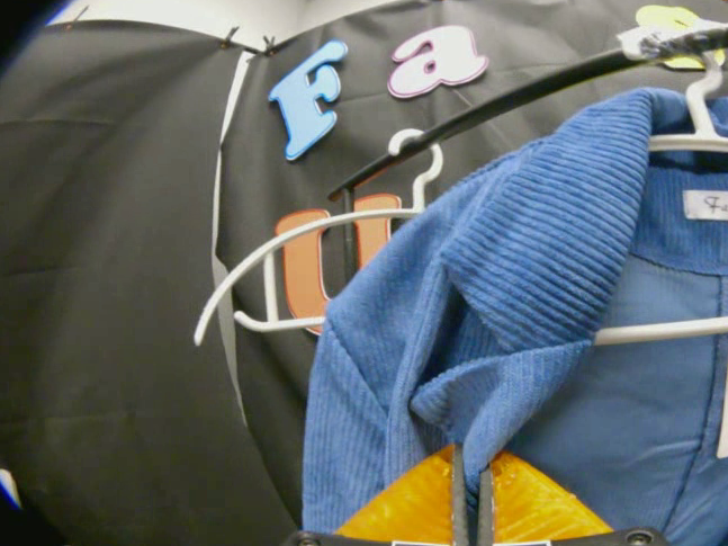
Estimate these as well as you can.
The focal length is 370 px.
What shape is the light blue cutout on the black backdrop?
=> It is shaped like a capital letter F.
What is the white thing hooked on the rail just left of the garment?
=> An empty clothes hanger
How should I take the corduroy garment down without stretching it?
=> Lift it by its hanger and unhook that from the rail instead of tugging on the fabric.
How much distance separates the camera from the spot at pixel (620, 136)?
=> Close to 9.4 centimeters.
